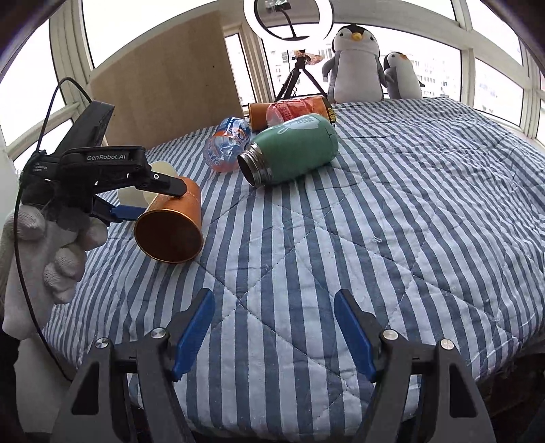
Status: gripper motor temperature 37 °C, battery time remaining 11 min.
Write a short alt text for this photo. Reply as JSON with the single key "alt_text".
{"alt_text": "Black gripper fingers over a striped surface with containers, a gloved hand holding a power tool, and two plush penguins by the windows."}
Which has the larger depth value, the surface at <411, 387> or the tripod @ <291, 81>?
tripod @ <291, 81>
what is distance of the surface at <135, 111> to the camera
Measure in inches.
19.9
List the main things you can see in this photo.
I can see a striped cloth, black gripper fingers, a gloved hand with a power tool, several containers including a green one, two plush penguins, a tripod, a ring light and windows.
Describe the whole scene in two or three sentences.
A blue and white striped cloth covers a wide surface, with black gripper fingers reaching in from the bottom edge. On the left, a grey-gloved hand holds a black power tool near an orange-brown cylindrical object, and more containers lie farther back. Two plush penguins, a tripod and a ring light are at the far side, in front of bright windows.
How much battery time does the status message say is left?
The status message says 11 min of battery time remain.
